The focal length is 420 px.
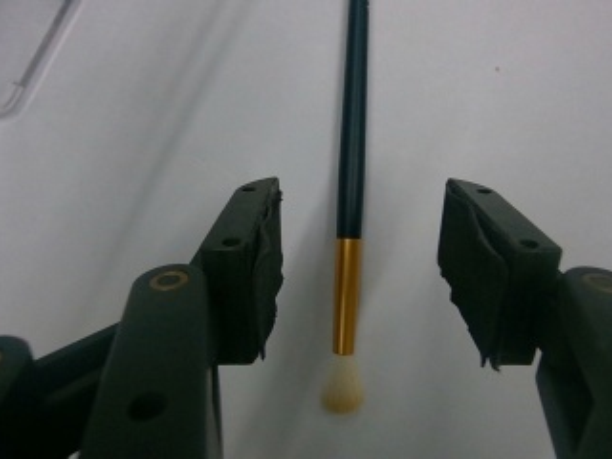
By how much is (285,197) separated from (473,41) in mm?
83

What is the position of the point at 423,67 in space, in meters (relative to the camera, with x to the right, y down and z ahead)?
(0.039, -0.054, 0.135)

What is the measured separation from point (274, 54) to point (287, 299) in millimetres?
78

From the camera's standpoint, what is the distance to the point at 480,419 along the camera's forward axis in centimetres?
13.3

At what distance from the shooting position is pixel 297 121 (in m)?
0.133

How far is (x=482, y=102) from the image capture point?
0.136 meters

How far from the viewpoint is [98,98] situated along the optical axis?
0.424ft

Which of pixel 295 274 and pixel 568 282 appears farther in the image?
pixel 295 274

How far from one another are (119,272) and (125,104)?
0.051 metres

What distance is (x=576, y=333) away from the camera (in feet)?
0.206

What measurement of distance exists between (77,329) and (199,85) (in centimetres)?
8.2

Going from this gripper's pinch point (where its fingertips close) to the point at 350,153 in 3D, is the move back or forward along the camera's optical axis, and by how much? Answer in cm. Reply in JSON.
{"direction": "forward", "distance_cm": 1.9}

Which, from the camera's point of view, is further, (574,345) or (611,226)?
(611,226)

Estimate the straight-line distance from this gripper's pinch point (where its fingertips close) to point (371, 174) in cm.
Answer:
3.0

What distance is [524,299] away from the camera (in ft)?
0.248

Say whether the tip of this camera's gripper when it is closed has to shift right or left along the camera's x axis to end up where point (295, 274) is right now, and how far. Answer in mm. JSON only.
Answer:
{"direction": "left", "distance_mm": 21}

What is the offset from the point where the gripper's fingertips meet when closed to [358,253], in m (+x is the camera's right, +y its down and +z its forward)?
(-0.001, 0.005, 0.017)

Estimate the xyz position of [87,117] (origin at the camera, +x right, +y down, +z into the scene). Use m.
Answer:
(-0.066, -0.034, 0.129)

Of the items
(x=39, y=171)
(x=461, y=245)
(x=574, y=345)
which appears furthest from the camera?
(x=39, y=171)

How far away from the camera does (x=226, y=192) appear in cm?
13.1

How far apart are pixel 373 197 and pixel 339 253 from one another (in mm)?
22

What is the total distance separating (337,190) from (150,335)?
0.082 meters

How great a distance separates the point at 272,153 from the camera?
0.132m

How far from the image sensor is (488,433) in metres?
0.133

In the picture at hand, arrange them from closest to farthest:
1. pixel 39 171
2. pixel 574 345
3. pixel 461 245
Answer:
pixel 574 345 < pixel 461 245 < pixel 39 171

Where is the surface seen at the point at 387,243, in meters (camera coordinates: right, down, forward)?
(0.026, 0.005, 0.133)
